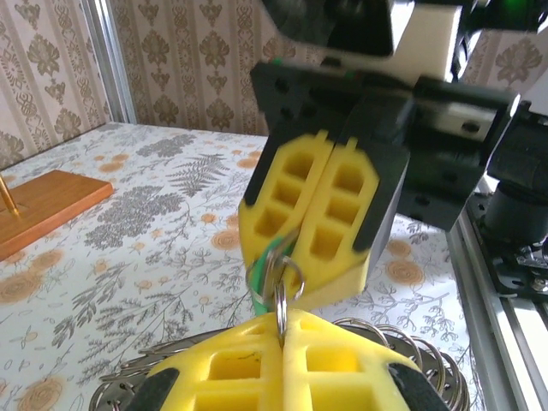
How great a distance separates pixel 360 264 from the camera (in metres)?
0.106

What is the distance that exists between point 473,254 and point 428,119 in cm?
30.6

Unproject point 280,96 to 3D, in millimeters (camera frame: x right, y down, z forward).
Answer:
(2, -47, 143)

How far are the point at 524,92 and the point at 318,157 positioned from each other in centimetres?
64.6

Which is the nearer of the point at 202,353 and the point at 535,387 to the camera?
the point at 202,353

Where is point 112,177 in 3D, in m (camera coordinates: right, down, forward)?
(-0.268, -0.046, 0.542)

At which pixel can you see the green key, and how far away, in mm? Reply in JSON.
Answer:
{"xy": [257, 276], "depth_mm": 111}

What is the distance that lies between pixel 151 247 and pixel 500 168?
390 mm

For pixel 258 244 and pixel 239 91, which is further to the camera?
pixel 239 91

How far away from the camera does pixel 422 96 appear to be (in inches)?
4.95

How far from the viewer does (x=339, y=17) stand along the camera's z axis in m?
0.099

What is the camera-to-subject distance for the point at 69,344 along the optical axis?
11.02 inches

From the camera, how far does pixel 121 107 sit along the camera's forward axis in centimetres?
79.7

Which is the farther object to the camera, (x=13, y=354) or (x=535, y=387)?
(x=13, y=354)

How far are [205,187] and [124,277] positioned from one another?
20.2 centimetres

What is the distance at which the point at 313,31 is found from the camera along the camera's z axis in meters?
0.108

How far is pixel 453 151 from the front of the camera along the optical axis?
0.427ft

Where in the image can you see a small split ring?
(281, 295)

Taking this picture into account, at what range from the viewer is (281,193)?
125 millimetres
